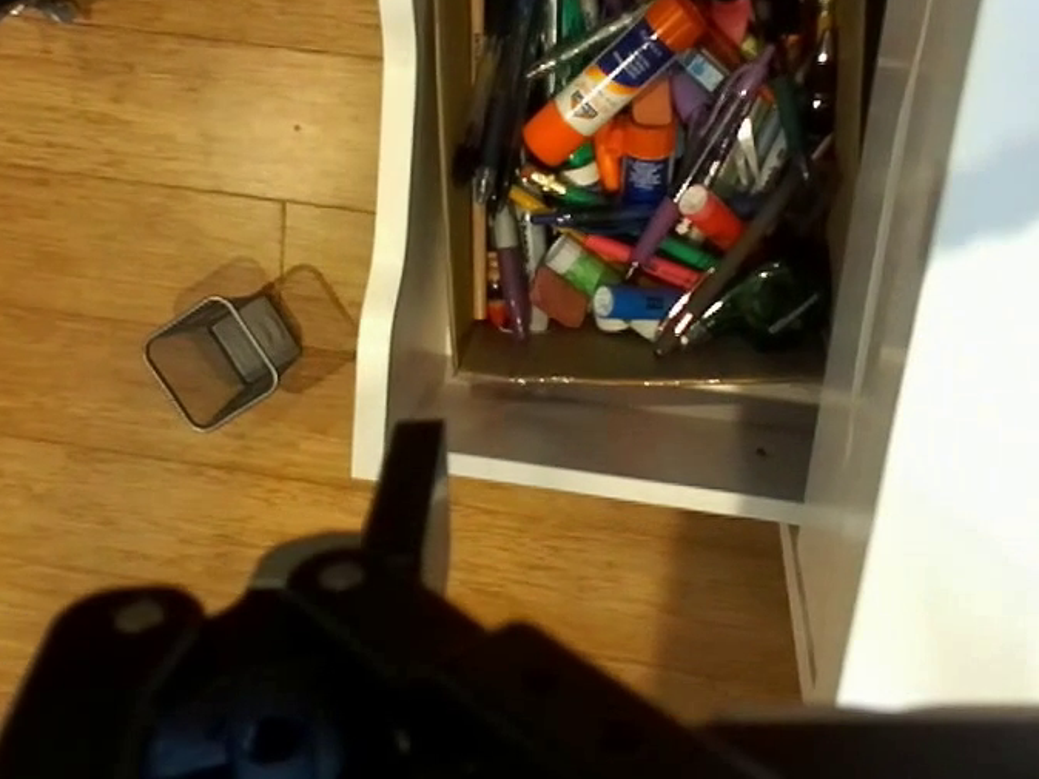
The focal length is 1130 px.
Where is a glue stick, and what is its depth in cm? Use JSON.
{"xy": [666, 33], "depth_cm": 58.4}
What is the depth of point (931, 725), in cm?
9.5
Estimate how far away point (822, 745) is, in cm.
9.3
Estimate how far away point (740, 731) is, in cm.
9.4
